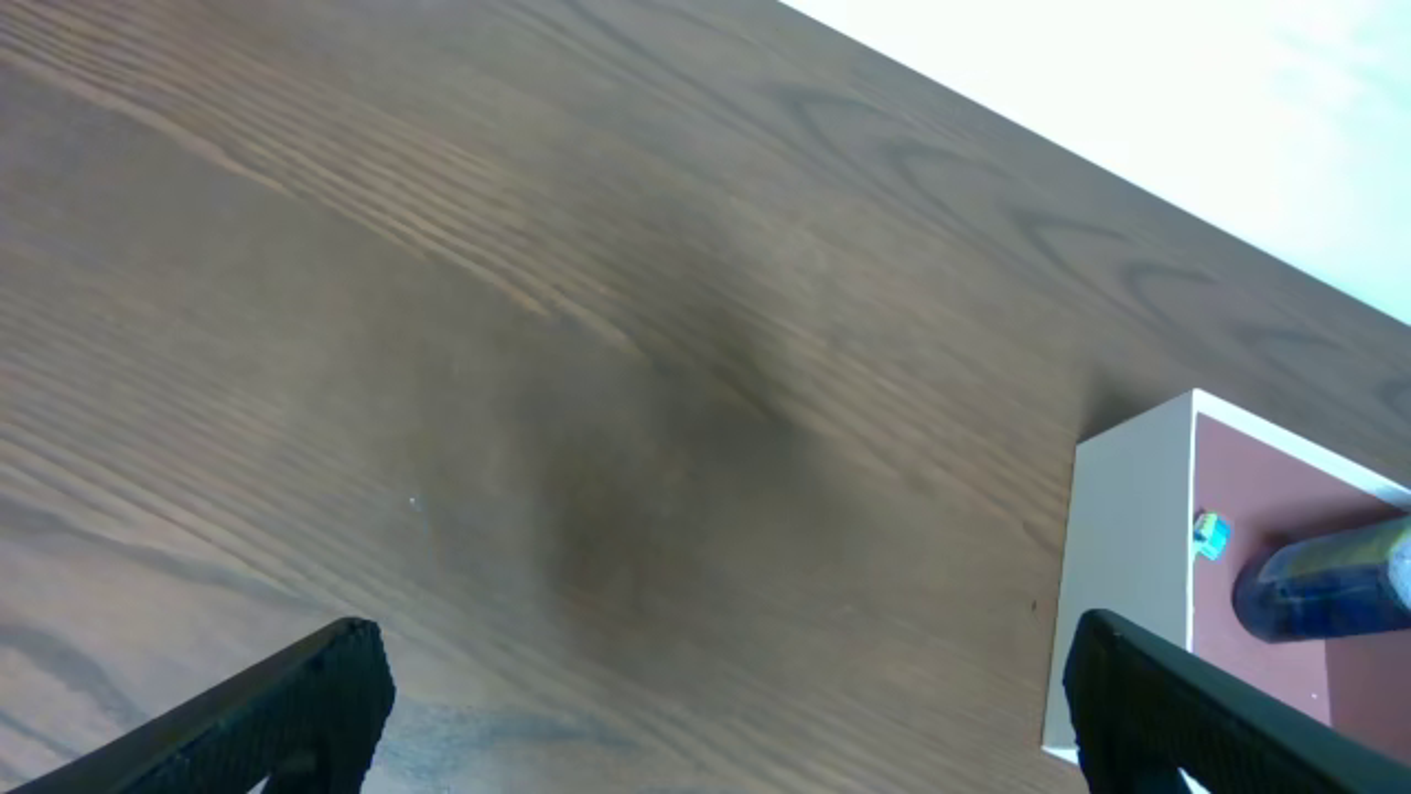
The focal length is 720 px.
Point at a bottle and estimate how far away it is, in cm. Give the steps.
Location: (1326, 592)
Endpoints: (1318, 538), (1332, 636)
Apparent size = √((1332 − 1318)² + (636 − 538)²) = 99 px
True size ≈ 5.4 cm
Depth = focal length × true size ÷ apparent size = 720 × 5.4 ÷ 99 = 39.3 cm
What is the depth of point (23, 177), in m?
0.36
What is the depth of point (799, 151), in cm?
50.3
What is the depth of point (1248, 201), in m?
0.56
